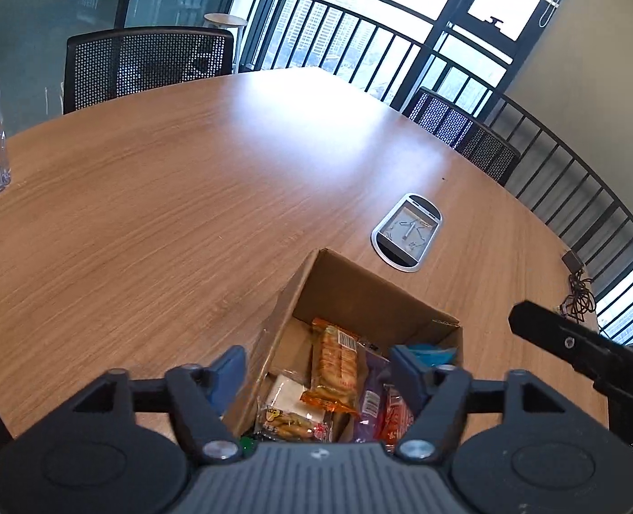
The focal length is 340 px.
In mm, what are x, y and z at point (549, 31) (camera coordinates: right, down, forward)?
(1219, -1215, 1147)

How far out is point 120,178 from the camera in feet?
1.285

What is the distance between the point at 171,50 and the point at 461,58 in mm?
1609

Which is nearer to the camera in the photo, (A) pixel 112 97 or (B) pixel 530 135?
(A) pixel 112 97

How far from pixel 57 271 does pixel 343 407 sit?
309 millimetres

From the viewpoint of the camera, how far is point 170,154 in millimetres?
461

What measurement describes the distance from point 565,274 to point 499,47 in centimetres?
144.0

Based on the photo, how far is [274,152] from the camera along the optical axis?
22.08 inches

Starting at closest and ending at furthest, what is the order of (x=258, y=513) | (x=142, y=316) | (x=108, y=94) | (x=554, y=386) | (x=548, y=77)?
(x=258, y=513)
(x=142, y=316)
(x=554, y=386)
(x=108, y=94)
(x=548, y=77)

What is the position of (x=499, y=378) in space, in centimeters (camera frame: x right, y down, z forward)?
(25.7, 16.8, 39.9)

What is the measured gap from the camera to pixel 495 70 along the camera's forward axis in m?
1.478

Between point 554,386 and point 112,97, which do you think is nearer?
point 554,386

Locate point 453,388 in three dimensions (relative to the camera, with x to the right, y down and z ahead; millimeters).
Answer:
(38, 36, 84)

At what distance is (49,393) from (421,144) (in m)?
0.961

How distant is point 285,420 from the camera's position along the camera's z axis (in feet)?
0.722

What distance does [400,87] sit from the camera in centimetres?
172.3

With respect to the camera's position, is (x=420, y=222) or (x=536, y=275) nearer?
(x=420, y=222)

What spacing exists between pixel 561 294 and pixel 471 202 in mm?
321

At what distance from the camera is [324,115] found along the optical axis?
0.760 metres

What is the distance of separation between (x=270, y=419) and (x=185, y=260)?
205 mm

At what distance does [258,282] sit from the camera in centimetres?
36.7

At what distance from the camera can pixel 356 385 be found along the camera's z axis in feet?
0.888

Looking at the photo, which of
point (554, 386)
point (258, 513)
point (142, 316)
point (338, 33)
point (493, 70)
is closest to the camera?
point (258, 513)
